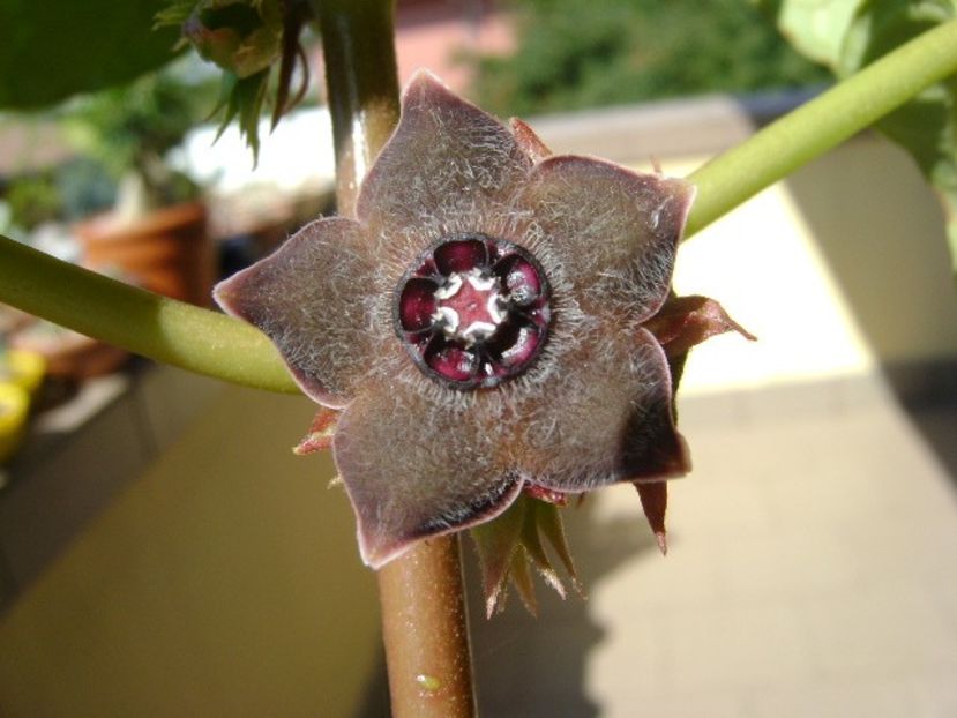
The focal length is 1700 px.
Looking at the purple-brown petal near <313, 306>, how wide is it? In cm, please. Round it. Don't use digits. One centimetre
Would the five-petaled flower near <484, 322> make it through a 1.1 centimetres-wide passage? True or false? False
